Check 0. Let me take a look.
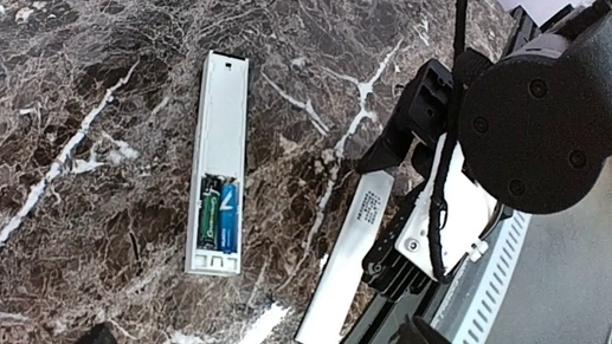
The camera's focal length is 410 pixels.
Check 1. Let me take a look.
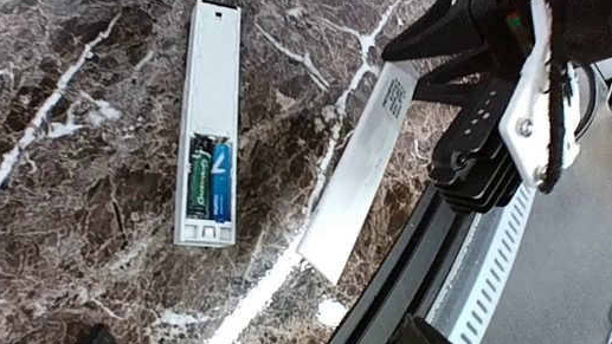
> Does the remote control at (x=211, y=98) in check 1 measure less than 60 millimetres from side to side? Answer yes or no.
yes
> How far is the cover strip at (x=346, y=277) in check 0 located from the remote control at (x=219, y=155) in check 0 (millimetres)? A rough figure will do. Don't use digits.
one hundred twenty-five millimetres
